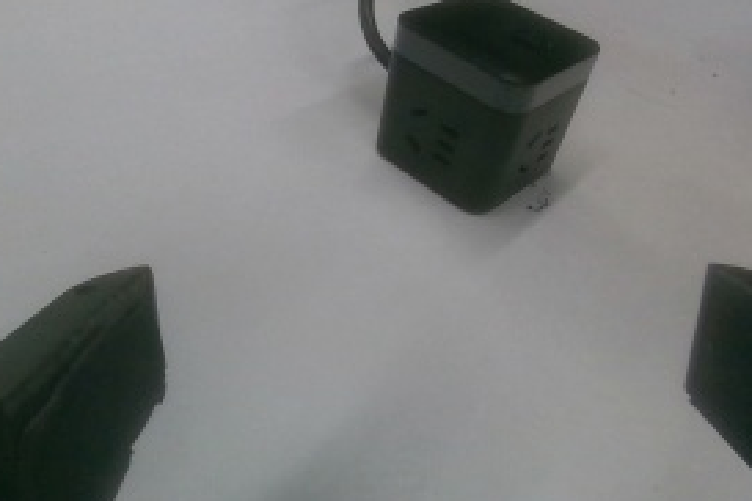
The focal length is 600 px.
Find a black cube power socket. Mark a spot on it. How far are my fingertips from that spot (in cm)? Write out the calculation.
Where the fingertips would meet: pixel (417, 293), depth ≈ 11.4 cm
Black cube power socket: pixel (488, 64), depth ≈ 19.5 cm
Ahead = object depth − fingertip depth = 19.5 − 11.4 = 8.1 cm
Right of the fingertips ≈ 3.0 cm
Down from the fingertips ≈ -6.9 cm
Total distance = √(ahead² + right² + down²) = √(8.1² + 3.0² + (-6.9)²) = 11.1 cm
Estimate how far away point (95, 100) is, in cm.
24.9
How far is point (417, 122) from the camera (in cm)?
22.4
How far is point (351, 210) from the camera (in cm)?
22.2
